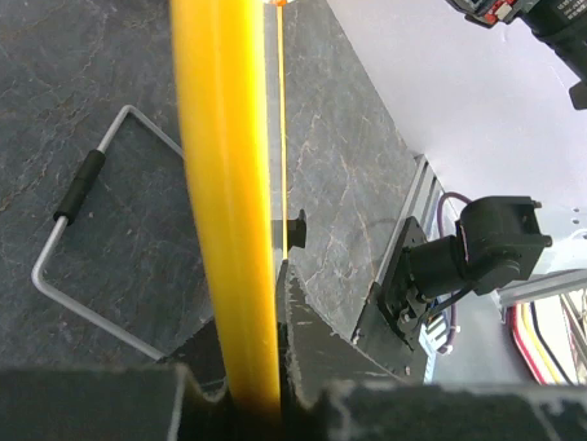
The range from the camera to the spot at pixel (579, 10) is 32.6 cm.
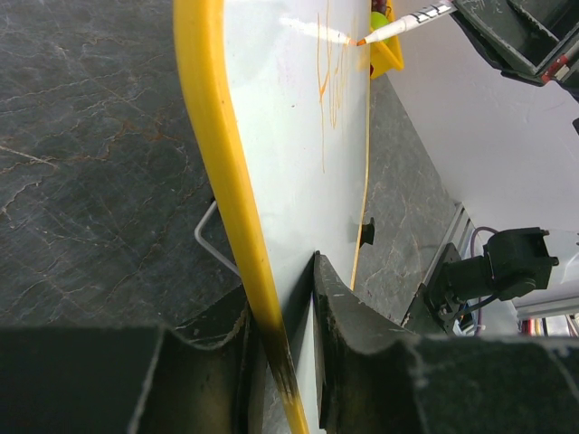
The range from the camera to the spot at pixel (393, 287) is 45.6 cm.
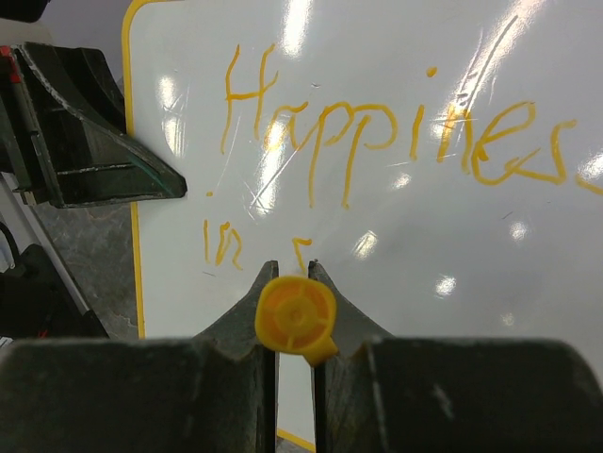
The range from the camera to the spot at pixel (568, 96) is 14.4 cm.
